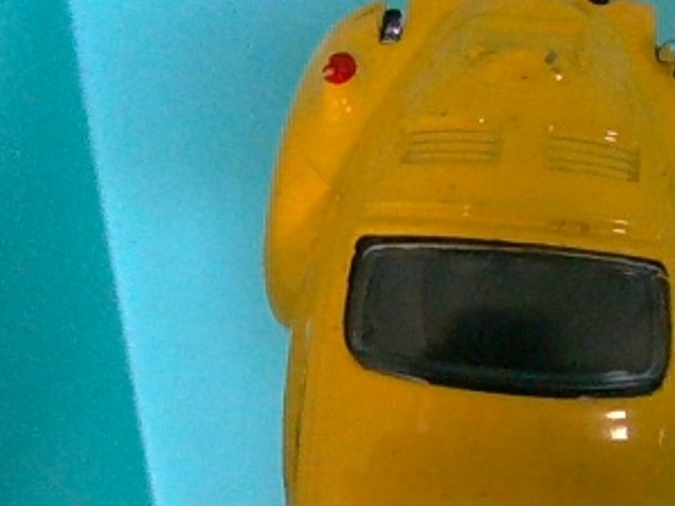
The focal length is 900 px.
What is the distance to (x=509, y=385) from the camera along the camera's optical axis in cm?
7.2

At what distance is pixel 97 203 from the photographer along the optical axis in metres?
0.175

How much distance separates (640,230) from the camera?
0.074m

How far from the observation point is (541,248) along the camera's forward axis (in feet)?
0.242

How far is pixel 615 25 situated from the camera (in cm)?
8.7

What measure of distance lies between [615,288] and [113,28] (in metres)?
0.133

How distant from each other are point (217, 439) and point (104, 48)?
0.257 ft

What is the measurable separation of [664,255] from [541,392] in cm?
1.5

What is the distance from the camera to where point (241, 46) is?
0.574 feet

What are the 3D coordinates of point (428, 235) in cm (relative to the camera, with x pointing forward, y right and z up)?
(7.5, 0.8, 0.1)

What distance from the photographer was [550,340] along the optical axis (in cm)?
7.2

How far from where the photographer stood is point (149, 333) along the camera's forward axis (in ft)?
0.589

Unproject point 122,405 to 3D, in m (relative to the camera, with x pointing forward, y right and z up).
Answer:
(0.172, -0.041, -0.030)

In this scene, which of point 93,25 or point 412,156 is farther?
point 93,25

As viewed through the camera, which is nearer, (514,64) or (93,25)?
(514,64)

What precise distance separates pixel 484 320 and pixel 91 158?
12.0 centimetres

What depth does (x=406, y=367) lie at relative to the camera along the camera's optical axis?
73 millimetres

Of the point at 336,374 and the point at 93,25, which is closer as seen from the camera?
the point at 336,374

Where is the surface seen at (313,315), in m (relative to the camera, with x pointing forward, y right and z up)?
(0.078, -0.002, -0.006)
